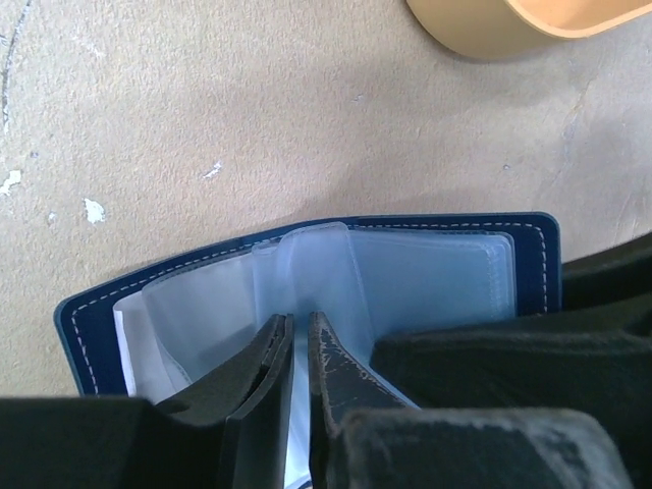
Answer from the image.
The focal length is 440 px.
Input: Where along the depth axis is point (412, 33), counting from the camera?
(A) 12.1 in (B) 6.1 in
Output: (B)
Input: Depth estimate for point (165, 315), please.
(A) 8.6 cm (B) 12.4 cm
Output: (B)
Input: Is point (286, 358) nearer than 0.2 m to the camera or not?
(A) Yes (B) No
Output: (A)
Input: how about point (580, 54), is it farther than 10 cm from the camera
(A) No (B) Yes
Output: (B)
